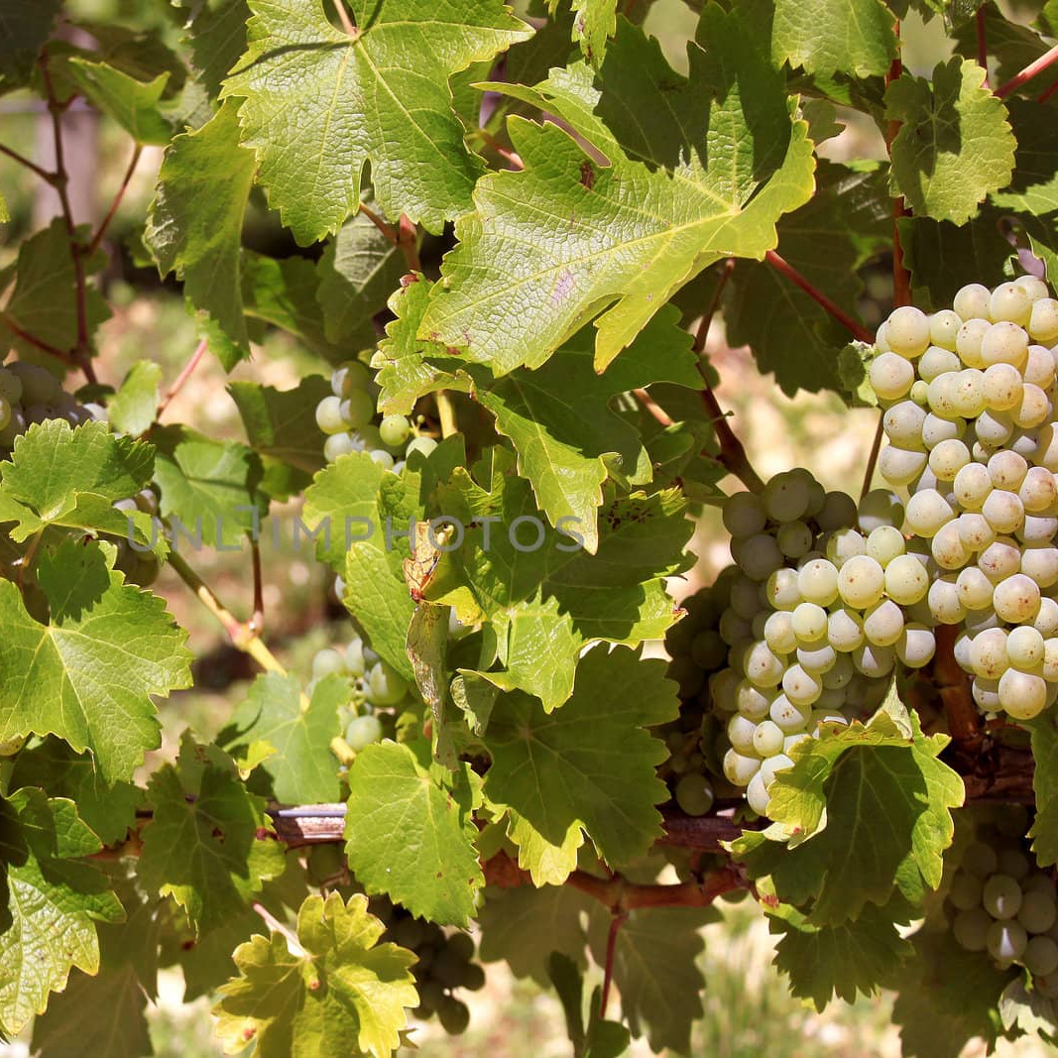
Q: If I'm looking through this camera, how far away is the bunch of white grapes at x=994, y=479 in centimetres? Answer in JSON.
A: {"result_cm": 59.1}
